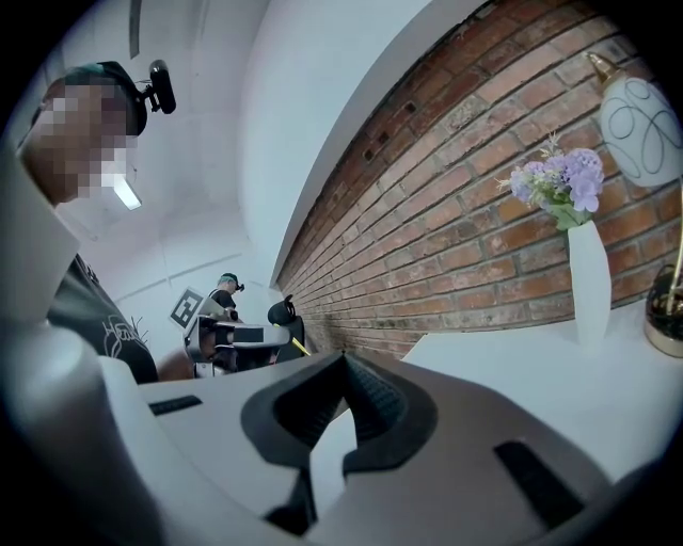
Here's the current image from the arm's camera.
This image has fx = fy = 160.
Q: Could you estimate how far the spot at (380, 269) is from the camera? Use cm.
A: I'd estimate 60.2 cm.
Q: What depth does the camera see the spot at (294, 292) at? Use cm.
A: Approximately 178.6 cm.
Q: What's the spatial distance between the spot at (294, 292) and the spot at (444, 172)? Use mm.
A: Estimated: 1742 mm.
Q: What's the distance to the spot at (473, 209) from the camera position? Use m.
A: Close to 0.298 m.
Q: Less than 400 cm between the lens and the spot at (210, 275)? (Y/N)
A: Y
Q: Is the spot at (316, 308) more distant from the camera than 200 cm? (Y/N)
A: N
